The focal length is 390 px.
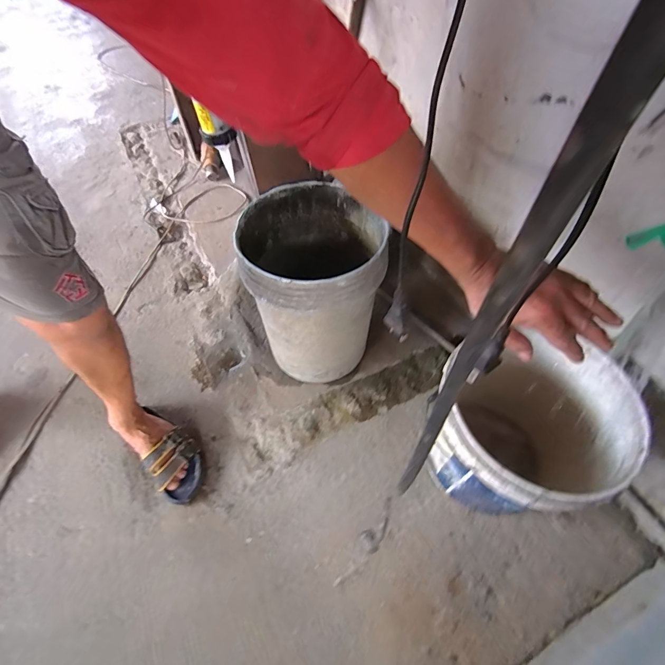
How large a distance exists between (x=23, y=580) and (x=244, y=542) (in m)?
0.431

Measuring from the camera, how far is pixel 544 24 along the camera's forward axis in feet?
1.967

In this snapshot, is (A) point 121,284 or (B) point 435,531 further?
(A) point 121,284

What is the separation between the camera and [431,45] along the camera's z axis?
839mm

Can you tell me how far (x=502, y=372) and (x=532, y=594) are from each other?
0.435 m

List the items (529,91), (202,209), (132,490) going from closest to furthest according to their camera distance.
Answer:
(529,91) → (132,490) → (202,209)

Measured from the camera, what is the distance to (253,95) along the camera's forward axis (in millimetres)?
276

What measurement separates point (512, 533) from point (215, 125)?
0.989m

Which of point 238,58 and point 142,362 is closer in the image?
point 238,58

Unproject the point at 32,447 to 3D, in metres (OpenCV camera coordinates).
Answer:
(-0.713, 0.275, 0.917)

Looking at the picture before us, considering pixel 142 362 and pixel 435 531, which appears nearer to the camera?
pixel 435 531

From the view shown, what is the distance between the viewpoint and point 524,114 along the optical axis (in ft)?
2.245

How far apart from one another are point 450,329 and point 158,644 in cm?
92.8

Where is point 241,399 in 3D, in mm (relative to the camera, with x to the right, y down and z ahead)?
(-225, 166, 957)

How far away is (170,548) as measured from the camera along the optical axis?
78.7 cm

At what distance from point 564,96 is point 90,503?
46.99 inches

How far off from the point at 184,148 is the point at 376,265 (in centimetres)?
128.5

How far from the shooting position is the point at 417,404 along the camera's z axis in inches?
37.13

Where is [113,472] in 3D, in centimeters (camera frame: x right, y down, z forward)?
(-49.8, 31.7, 87.5)

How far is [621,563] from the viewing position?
768 millimetres

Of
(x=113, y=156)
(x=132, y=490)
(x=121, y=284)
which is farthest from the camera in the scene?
(x=113, y=156)

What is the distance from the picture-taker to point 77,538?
80.8 centimetres

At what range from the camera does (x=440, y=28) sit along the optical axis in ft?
2.610
